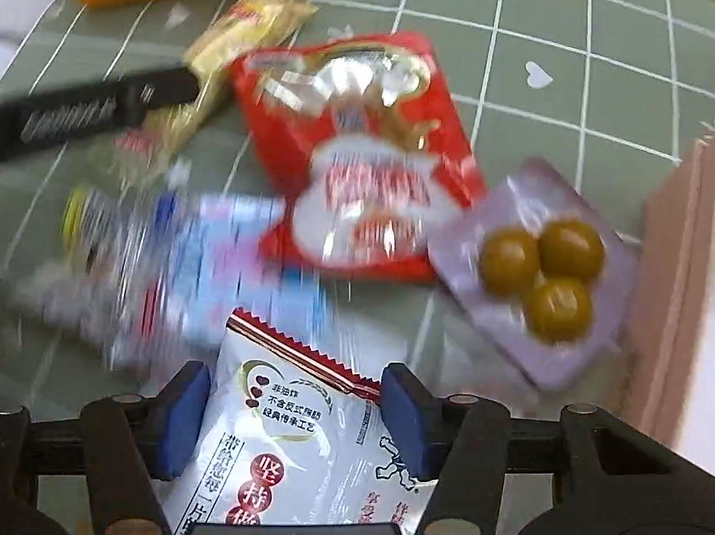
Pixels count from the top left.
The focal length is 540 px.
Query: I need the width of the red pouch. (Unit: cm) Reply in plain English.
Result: To fit around the red pouch, the fingers should spread 8.7 cm.
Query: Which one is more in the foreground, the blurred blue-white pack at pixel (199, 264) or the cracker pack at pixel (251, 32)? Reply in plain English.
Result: Of the blurred blue-white pack at pixel (199, 264) and the cracker pack at pixel (251, 32), the one in front from the camera's view is the blurred blue-white pack.
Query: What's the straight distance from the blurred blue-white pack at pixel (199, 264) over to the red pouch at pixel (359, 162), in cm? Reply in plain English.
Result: The red pouch lies at a distance from the blurred blue-white pack at pixel (199, 264) of about 7.9 cm.
